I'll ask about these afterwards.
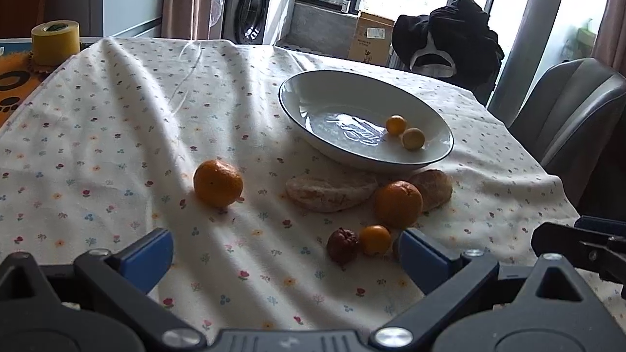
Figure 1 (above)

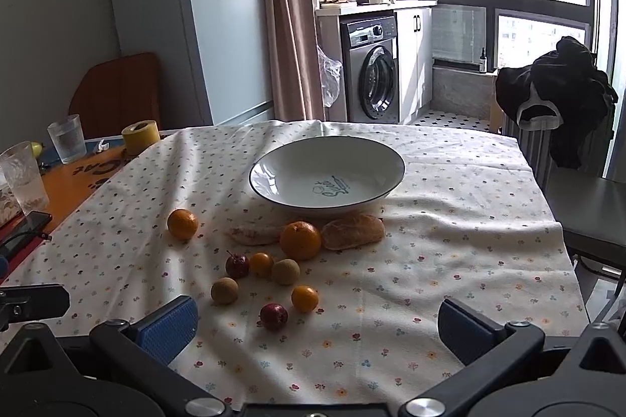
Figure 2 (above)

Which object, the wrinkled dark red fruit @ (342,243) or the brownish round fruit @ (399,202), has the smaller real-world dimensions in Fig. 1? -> The wrinkled dark red fruit
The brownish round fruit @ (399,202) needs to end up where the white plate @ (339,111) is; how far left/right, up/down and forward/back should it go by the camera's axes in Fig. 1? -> Left by 28 mm, then up by 89 mm, then forward by 158 mm
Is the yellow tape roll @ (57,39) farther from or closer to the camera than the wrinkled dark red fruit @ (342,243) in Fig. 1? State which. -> Farther
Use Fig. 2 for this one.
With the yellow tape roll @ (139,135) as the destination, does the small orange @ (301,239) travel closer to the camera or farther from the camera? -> Farther
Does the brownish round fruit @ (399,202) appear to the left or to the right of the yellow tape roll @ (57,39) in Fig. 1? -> Right
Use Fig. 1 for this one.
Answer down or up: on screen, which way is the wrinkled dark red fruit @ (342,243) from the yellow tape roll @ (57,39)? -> Down
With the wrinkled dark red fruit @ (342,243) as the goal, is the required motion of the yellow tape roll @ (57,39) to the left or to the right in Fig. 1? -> Right
